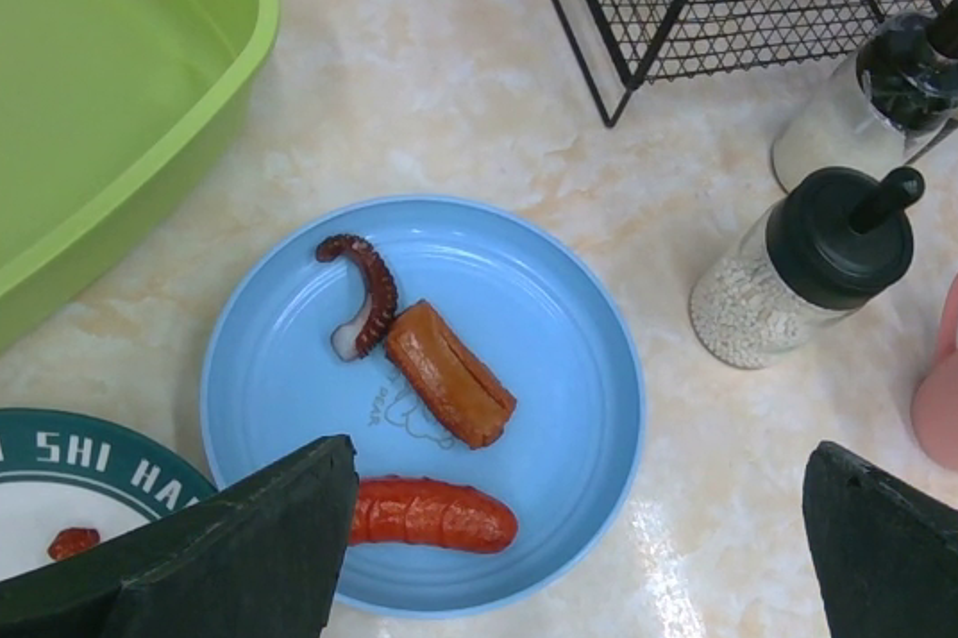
Query: Would you be wrong to say the black-lidded jar near (819, 254) is in neither the centre nor the right of the picture?
Result: Yes
Query: Which direction, left or right, is a sideways-moving arm going if it passes over the black-lidded jar near (819, 254) before the sausage near (419, 512)?
Result: Left
